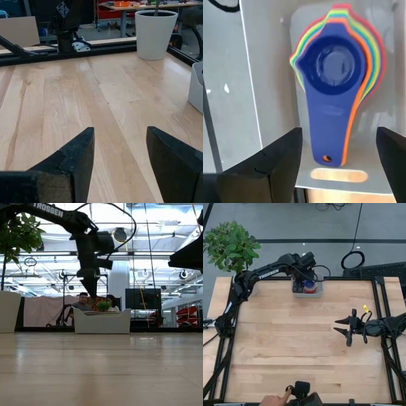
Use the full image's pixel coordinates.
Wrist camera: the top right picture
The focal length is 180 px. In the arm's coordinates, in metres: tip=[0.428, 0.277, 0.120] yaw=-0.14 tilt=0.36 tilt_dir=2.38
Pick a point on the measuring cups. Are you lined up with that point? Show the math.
Measuring cups: at (336, 62)
Going straight down, the gripper lands at: (355, 118)
Offset right in the image ≈ -0.016 m
Offset up in the image ≈ 0.046 m
Image right, in the arm's axes = (cos(yaw), sin(yaw)) = (cos(-0.14), sin(-0.14)) = (0.990, -0.140)
Image up, in the arm's axes = (-sin(yaw), cos(yaw)) = (0.140, 0.990)
Move = offset right * image right + offset up * image up = -0.016 * (0.990, -0.140) + 0.046 * (0.140, 0.990) = (-0.009, 0.048) m
Goal = tip + move = (0.428, 0.277) + (-0.009, 0.048) = (0.419, 0.325) m
Distance to move = sqrt((-0.009)^2 + 0.048^2) = 0.049 m
Lined up (within 0.02 m)? 0.049 >= 0.02, so no
